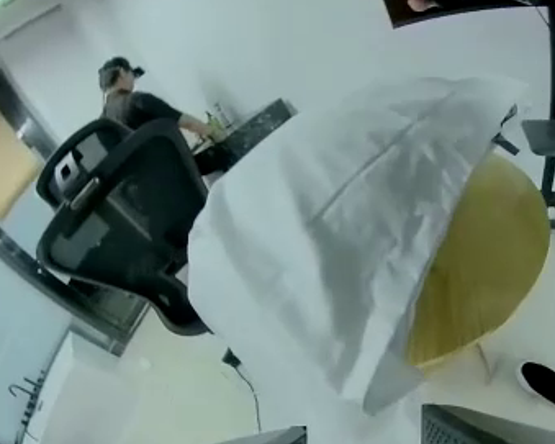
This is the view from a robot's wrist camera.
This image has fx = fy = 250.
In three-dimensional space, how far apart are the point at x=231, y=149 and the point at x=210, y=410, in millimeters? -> It comes to 1380 mm.
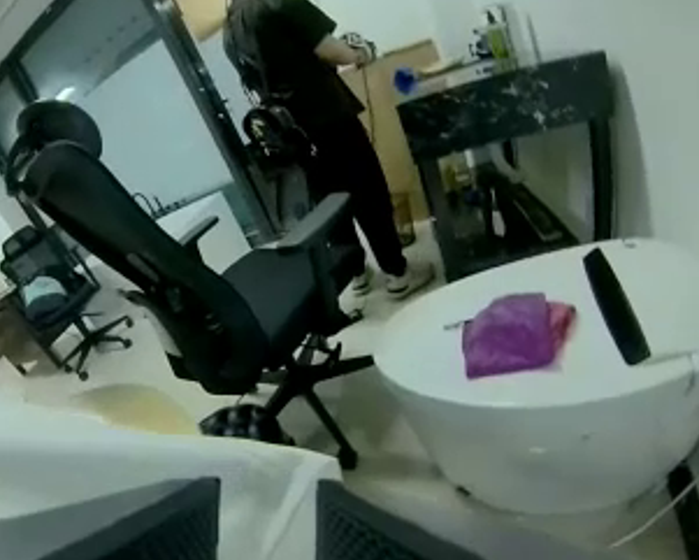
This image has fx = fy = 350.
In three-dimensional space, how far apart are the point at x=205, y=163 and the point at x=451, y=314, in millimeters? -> It comes to 2518 mm.
